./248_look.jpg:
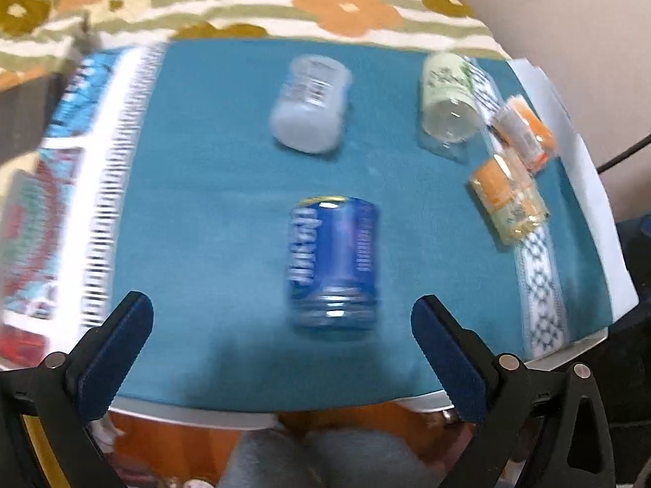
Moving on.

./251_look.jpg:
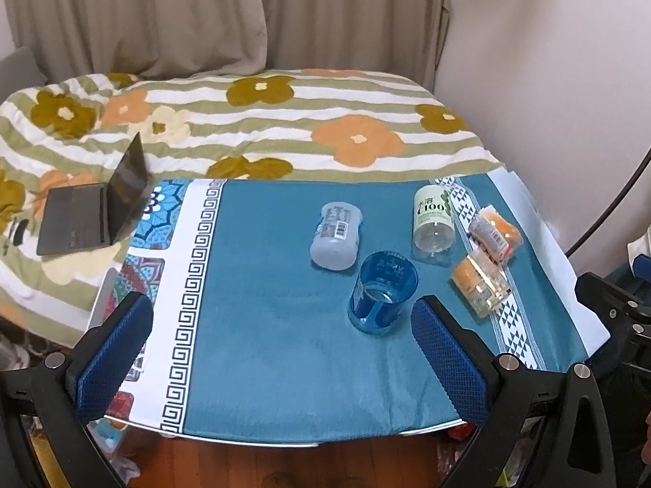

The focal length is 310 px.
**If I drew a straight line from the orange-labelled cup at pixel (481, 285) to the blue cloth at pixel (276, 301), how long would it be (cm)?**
around 26.5cm

